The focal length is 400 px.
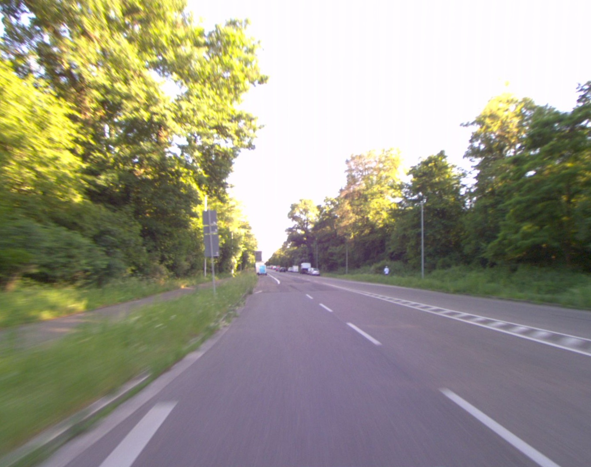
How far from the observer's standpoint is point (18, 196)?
58.5 ft

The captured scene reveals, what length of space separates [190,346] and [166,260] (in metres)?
20.3

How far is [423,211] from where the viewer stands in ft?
141

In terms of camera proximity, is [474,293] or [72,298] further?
[474,293]

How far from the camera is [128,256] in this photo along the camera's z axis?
20934 mm

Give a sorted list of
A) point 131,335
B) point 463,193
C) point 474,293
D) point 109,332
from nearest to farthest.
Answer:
point 131,335 → point 109,332 → point 474,293 → point 463,193

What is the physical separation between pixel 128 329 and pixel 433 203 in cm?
4460

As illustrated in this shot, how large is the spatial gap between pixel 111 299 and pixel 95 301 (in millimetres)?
1210

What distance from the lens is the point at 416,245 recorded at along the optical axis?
48.5 m

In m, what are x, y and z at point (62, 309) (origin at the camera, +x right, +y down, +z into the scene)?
(-7.05, 2.33, 12.11)

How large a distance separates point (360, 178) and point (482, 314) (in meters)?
59.5

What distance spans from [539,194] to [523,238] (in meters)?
3.01

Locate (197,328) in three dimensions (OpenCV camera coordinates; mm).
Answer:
(-2162, 2130, 8748)

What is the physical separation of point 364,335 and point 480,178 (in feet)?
130

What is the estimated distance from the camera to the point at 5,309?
10651mm

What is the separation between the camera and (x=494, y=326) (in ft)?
31.9

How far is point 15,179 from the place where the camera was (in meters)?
18.9

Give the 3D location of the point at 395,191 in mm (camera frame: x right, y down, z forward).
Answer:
(16035, -6498, 63611)

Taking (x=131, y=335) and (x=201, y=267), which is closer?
(x=131, y=335)

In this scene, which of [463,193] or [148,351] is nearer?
[148,351]

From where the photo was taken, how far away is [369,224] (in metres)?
73.9

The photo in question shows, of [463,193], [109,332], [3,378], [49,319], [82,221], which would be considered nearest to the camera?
[3,378]

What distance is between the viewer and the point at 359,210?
7441 cm
